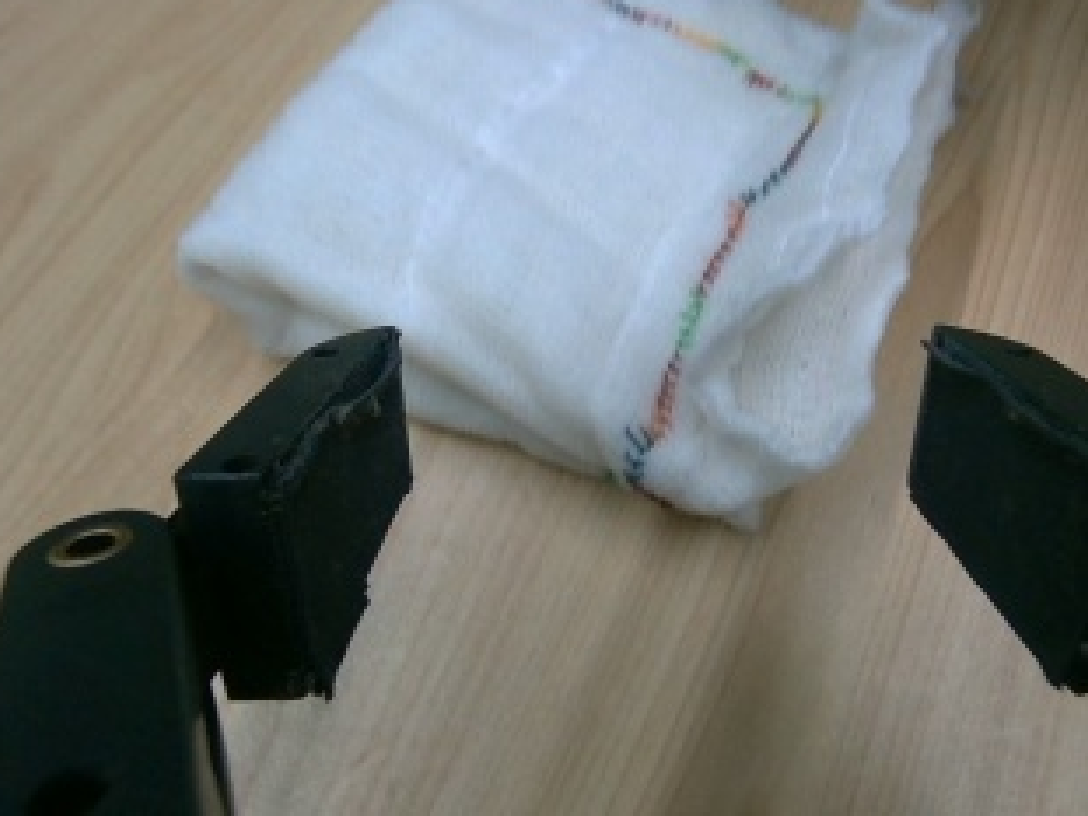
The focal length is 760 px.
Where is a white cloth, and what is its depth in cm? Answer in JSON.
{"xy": [589, 176], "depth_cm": 15.7}
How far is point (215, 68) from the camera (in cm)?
22.7
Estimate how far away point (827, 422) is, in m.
0.135
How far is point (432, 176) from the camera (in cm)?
15.5
